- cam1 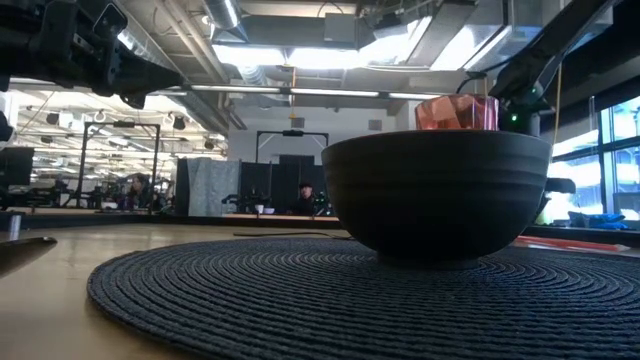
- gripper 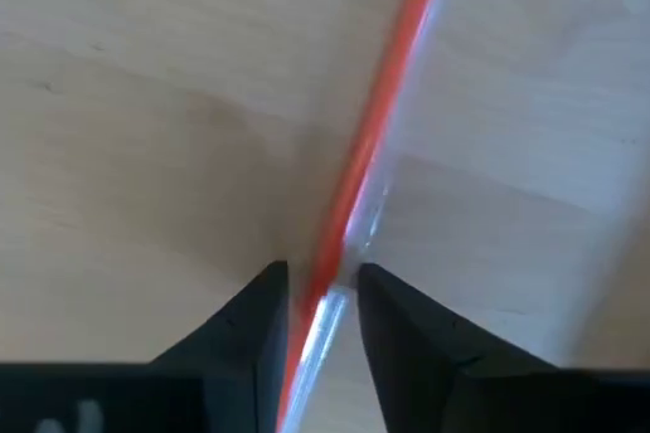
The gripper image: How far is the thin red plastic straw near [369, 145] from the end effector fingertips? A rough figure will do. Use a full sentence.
The straight-line distance between the gripper tips and the thin red plastic straw near [369, 145] is 0.04 m.
